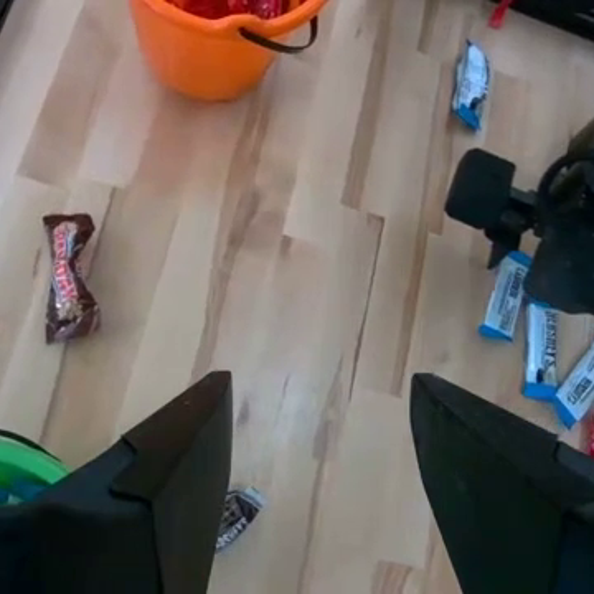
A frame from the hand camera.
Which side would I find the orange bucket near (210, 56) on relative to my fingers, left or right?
Left.
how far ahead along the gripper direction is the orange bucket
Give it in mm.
323 millimeters.
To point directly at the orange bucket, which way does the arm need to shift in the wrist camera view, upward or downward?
Up.
